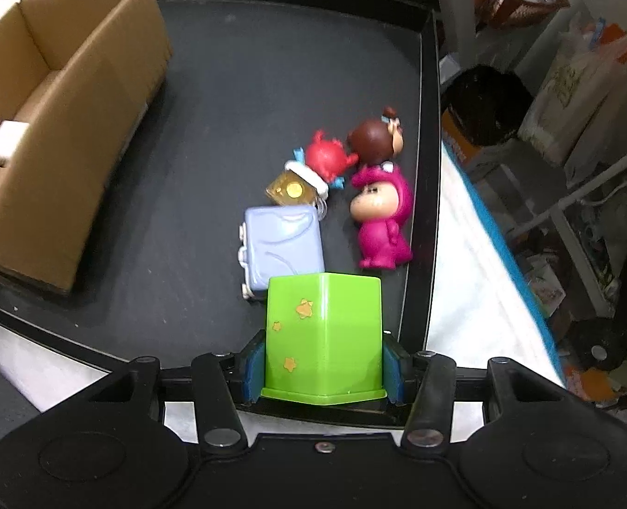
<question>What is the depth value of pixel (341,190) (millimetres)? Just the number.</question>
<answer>239</answer>
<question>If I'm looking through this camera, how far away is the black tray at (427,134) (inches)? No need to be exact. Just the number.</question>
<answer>10</answer>
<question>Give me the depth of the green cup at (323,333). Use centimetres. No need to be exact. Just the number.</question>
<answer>11</answer>
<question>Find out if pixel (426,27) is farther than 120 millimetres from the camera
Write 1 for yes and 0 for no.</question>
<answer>1</answer>
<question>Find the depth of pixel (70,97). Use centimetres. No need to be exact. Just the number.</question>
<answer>14</answer>
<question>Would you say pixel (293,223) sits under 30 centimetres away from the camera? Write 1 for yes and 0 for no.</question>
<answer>1</answer>
